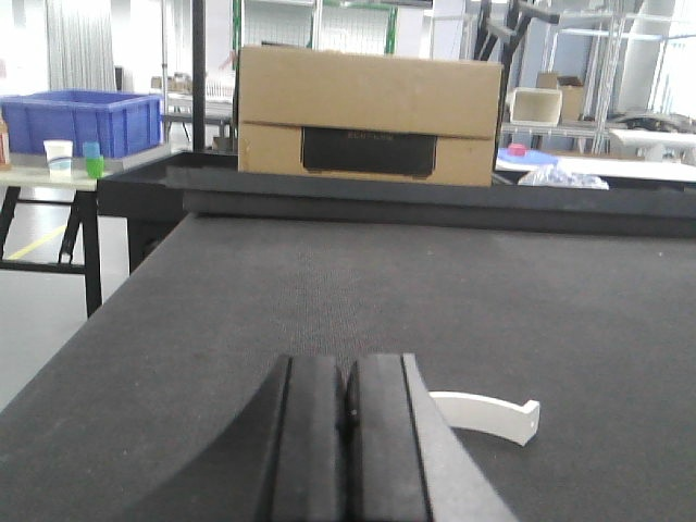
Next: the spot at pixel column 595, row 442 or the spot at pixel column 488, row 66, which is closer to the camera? the spot at pixel column 595, row 442
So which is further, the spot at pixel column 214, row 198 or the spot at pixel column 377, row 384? the spot at pixel column 214, row 198
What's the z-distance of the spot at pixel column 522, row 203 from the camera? ~0.941 m
